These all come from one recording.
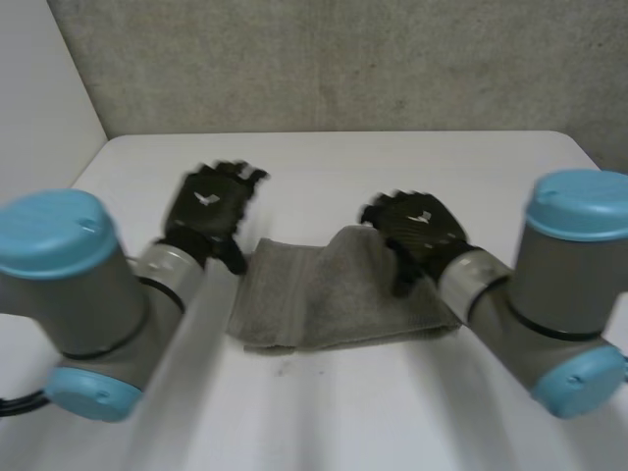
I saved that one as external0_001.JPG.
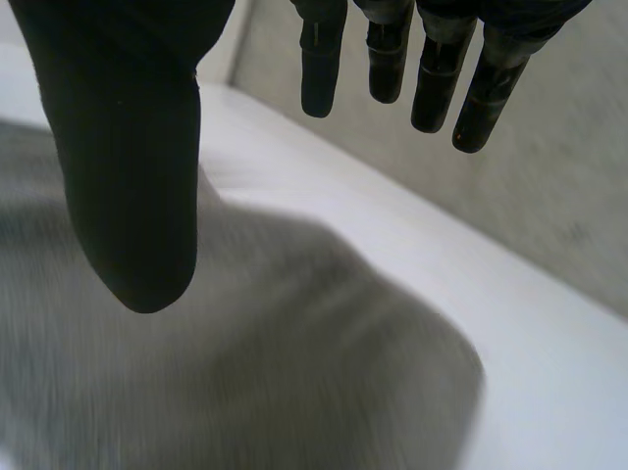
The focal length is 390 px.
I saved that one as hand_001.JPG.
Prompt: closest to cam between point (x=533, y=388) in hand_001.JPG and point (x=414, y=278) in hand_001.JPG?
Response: point (x=533, y=388) in hand_001.JPG

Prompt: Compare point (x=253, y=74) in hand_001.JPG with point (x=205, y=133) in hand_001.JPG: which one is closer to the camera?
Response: point (x=205, y=133) in hand_001.JPG

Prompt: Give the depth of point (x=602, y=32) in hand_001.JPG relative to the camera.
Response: 50.7 centimetres

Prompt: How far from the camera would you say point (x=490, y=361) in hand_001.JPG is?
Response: 35.0 centimetres

